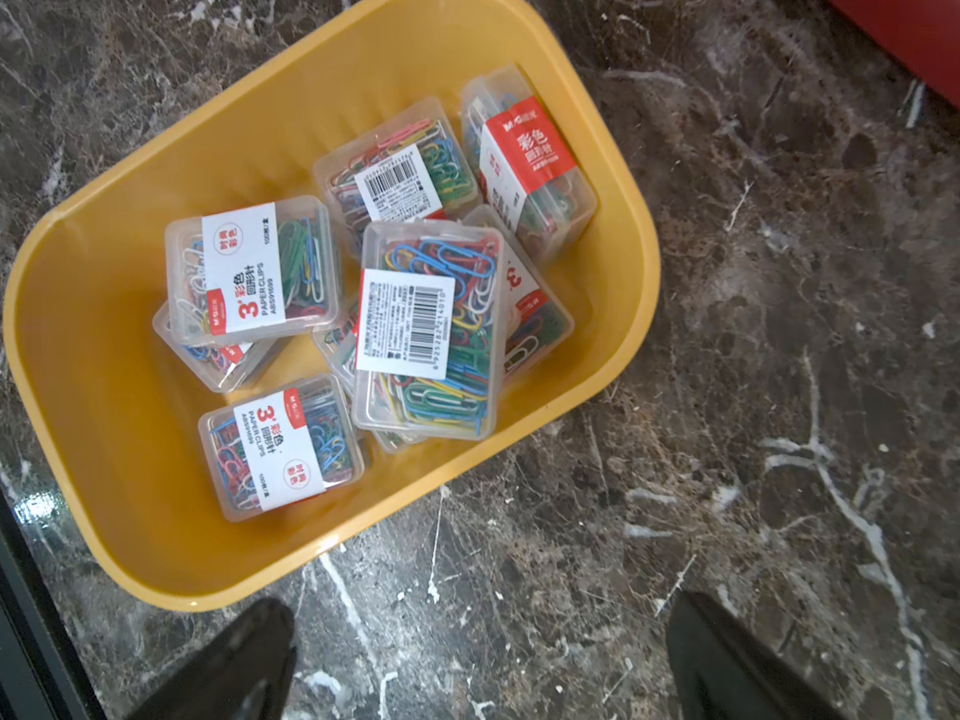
Aligning the TCP with the storage box @ x=117, y=408 requires a shift to the left.
